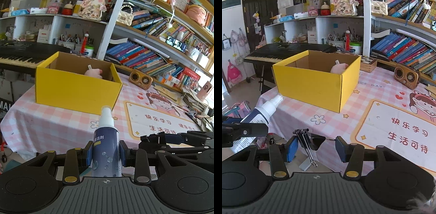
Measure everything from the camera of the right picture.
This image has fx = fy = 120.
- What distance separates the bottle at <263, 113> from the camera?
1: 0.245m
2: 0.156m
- 2
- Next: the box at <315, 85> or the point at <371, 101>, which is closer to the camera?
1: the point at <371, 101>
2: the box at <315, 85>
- 2
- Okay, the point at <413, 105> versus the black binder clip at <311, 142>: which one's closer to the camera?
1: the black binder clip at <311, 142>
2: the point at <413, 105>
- 1
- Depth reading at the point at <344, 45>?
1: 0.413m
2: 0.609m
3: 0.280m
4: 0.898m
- 4
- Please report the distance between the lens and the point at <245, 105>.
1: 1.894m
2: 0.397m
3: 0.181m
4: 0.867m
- 4
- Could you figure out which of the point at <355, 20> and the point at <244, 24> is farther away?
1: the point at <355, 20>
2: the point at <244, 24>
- 2
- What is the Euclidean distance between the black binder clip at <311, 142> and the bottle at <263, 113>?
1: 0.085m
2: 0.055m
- 1
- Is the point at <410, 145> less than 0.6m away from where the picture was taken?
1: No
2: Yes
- 2
